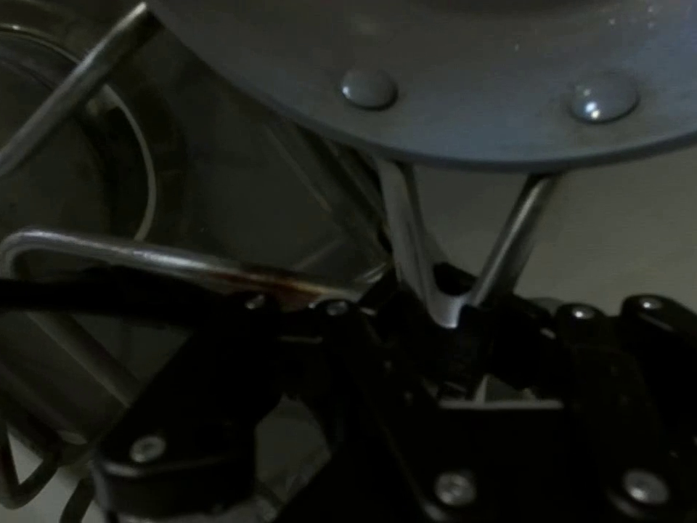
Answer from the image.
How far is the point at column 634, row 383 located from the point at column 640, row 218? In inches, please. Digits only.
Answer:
3.7
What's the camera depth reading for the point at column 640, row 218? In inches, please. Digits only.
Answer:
6.6
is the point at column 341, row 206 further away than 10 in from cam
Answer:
no
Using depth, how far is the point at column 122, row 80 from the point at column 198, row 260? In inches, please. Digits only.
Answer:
2.8
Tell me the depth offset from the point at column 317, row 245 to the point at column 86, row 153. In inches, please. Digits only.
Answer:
-1.2
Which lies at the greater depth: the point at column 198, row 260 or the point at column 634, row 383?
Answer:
point at column 198, row 260
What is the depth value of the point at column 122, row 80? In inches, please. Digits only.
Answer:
7.0
